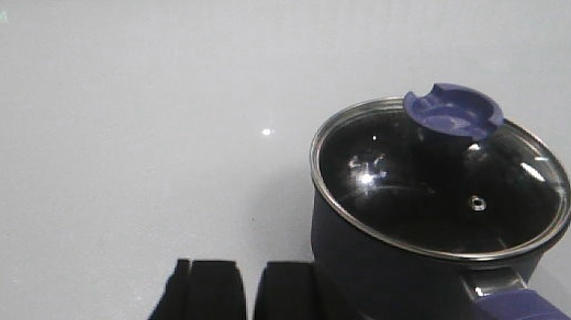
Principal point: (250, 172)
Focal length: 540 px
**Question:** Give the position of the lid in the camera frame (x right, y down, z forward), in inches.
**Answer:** 4.6, 0.1, 13.8

